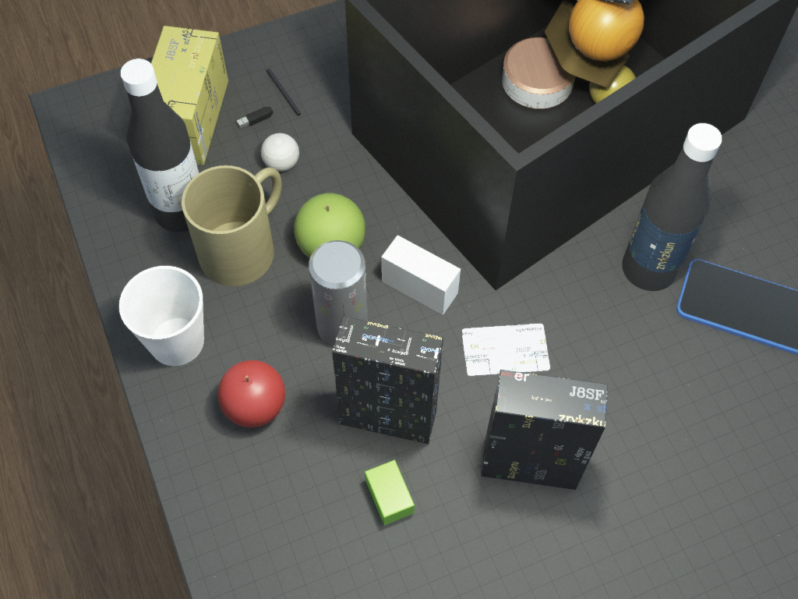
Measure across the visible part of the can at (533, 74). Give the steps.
Real size ≈ 8.7 cm
Edges: (512, 46), (556, 105)
Size in pixels = √((556 − 512)² + (105 − 46)²) = 74 px
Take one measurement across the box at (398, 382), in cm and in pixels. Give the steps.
Real size ≈ 9.4 cm
Edges: (334, 369), (438, 391)
Size in pixels = √((438 − 334)² + (391 − 369)²) = 106 px
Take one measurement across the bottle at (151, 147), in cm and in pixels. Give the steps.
Real size ≈ 5.8 cm
Edges: (132, 154), (188, 135)
Size in pixels = √((188 − 132)² + (154 − 135)²) = 59 px
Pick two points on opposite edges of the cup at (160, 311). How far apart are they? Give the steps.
Real size ≈ 10.0 cm
Edges: (159, 266), (163, 363)
Size in pixels = √((163 − 159)² + (363 − 266)²) = 97 px
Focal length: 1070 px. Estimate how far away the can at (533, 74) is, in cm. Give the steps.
Distance from the camera = focal length × real size / size in pixels = 1070 × 8.7 / 74 = 125.8 cm
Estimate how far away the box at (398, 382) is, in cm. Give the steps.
Distance from the camera = focal length × real size / size in pixels = 1070 × 9.4 / 106 = 94.9 cm
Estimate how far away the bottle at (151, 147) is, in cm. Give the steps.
Distance from the camera = focal length × real size / size in pixels = 1070 × 5.8 / 59 = 105.2 cm
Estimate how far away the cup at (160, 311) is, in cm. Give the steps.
Distance from the camera = focal length × real size / size in pixels = 1070 × 10.0 / 97 = 110.3 cm
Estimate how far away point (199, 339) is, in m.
1.08
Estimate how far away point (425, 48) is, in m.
1.18
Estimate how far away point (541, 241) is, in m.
1.12
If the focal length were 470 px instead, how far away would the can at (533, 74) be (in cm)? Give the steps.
Distance from the camera = focal length × real size / size in pixels = 470 × 8.7 / 74 = 55.3 cm
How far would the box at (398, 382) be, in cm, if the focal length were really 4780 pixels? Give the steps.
Distance from the camera = focal length × real size / size in pixels = 4780 × 9.4 / 106 = 423.9 cm
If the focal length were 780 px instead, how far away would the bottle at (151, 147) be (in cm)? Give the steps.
Distance from the camera = focal length × real size / size in pixels = 780 × 5.8 / 59 = 76.7 cm
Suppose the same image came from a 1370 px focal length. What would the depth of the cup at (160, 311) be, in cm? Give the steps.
Distance from the camera = focal length × real size / size in pixels = 1370 × 10.0 / 97 = 141.2 cm
